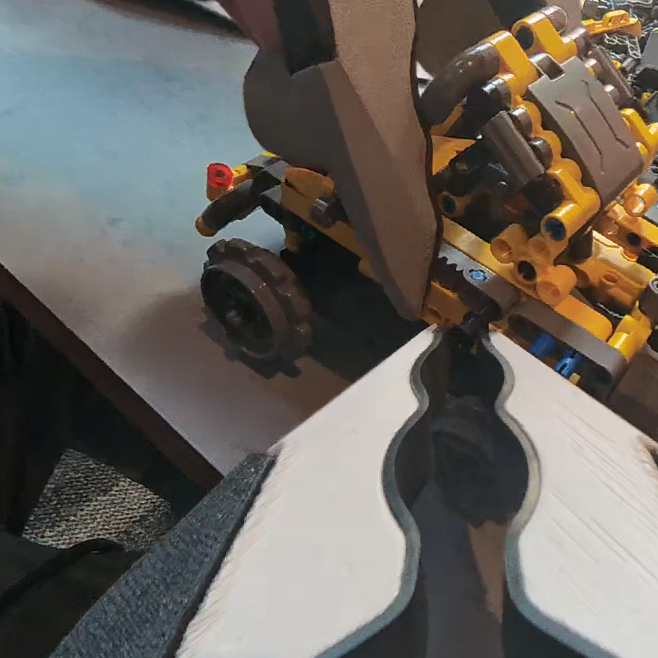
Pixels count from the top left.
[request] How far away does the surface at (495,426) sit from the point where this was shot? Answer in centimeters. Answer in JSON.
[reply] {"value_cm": 10.1}
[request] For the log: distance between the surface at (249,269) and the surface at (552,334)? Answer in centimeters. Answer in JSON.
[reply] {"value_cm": 8.9}
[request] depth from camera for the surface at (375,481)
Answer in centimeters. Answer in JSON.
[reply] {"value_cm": 8.8}
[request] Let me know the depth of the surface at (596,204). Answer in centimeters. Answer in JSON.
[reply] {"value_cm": 13.5}
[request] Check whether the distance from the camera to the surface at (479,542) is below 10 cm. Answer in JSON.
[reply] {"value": false}
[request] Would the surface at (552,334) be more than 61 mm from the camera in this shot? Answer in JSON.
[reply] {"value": true}
